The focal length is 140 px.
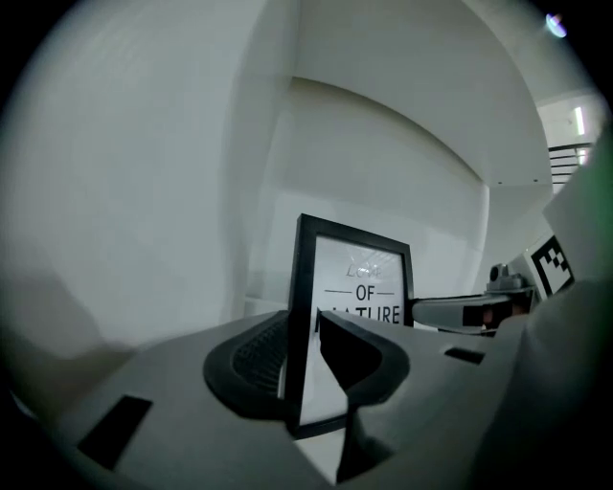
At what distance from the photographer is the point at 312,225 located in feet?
0.398

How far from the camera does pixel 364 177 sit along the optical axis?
24.9cm

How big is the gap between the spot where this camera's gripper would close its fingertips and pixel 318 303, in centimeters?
0.4

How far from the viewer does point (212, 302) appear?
234 millimetres

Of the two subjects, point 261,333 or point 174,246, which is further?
point 174,246

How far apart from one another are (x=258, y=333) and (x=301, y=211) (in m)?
0.209

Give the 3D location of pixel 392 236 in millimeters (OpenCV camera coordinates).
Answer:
(174, -12, 269)

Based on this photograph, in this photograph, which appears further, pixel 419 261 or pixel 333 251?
pixel 419 261

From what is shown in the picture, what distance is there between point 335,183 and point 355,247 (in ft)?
0.528

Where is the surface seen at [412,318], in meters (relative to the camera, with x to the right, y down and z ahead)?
(0.120, 0.086, 0.131)

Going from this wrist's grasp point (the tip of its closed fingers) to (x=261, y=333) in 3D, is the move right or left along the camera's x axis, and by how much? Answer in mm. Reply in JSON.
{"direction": "left", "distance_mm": 31}

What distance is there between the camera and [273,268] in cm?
25.2

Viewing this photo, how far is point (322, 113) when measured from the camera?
0.222m

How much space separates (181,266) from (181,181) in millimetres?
162

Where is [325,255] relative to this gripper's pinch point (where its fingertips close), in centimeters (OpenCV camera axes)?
(0.8, -4.3, 1.1)

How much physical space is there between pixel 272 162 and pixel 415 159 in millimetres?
305

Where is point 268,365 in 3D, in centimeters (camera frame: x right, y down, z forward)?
(-2.2, 7.2, 6.8)

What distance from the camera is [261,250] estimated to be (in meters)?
0.246

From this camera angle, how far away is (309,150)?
9.19 inches

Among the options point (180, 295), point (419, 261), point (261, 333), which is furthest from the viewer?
point (419, 261)

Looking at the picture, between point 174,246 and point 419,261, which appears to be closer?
point 174,246

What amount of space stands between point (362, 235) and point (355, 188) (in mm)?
156

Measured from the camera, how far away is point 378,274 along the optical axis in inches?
5.16

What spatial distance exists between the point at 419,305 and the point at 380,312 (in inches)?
1.86

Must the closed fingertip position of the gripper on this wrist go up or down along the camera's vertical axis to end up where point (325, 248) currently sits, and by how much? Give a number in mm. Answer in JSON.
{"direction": "up", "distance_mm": 49}

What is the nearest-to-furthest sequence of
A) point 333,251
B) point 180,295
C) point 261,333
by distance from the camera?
point 261,333, point 333,251, point 180,295

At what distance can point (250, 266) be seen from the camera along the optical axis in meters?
0.245
